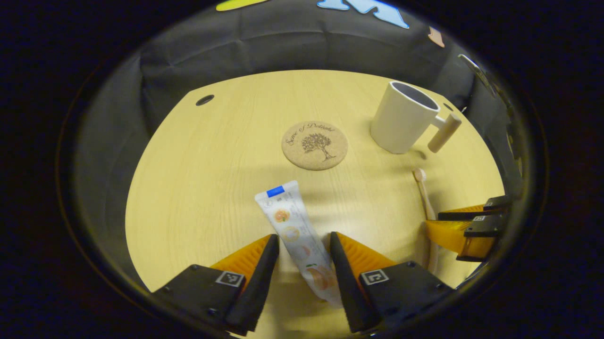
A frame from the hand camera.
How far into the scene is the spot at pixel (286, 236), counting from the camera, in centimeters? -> Roughly 14.3cm
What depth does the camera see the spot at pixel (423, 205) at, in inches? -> Roughly 6.4in
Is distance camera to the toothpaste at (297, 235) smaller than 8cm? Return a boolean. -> False
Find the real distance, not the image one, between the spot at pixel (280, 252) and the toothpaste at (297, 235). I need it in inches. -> Roughly 1.2in
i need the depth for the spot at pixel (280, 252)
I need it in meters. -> Roughly 0.138m
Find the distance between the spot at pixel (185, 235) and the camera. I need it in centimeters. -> Roughly 14.4cm
